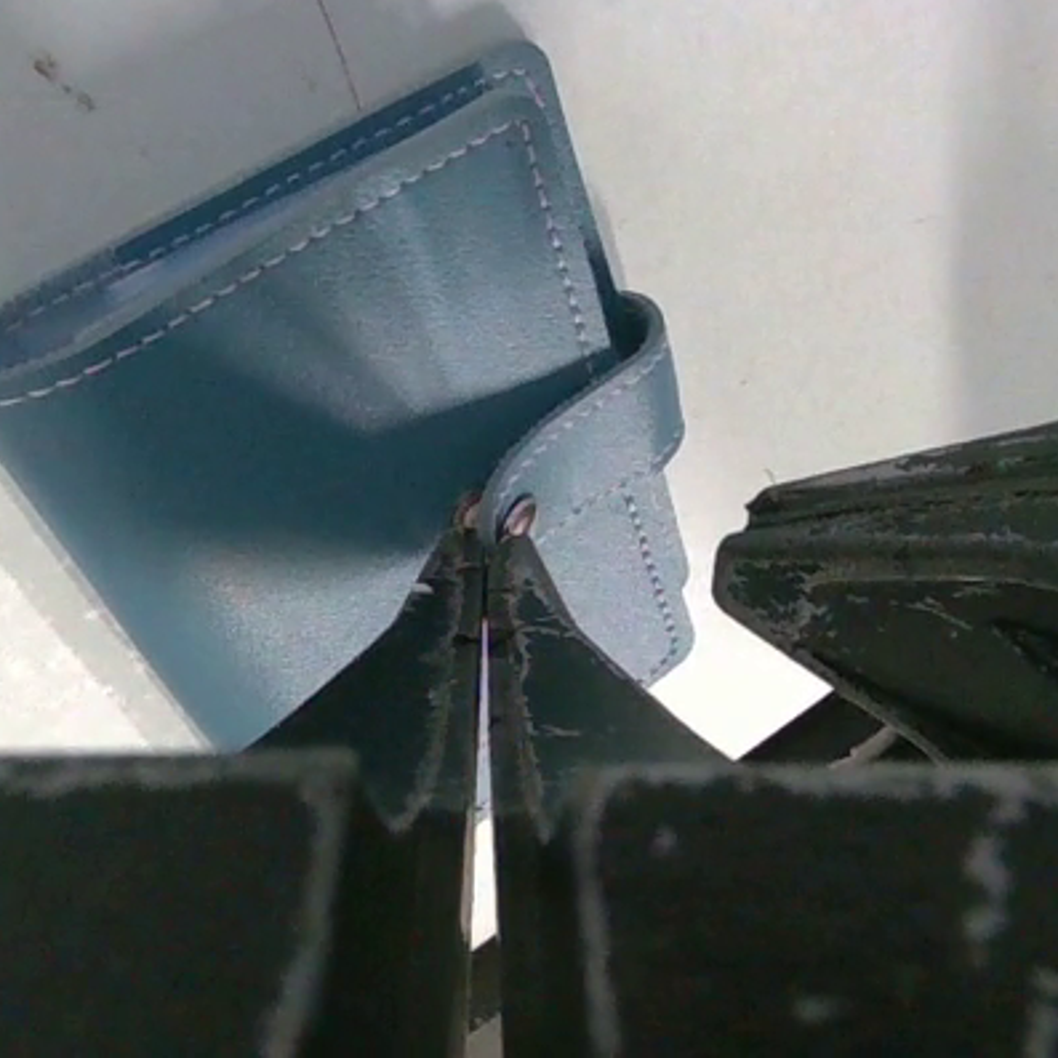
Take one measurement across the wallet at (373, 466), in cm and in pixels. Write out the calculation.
Physical size ≈ 8.0 cm
Opposite edges: (108, 602), (661, 320)
Size in pixels = √((661 − 108)² + (602 − 320)²) = 621 px
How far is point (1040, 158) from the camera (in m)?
0.208
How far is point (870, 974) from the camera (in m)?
0.031
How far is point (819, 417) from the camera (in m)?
0.209
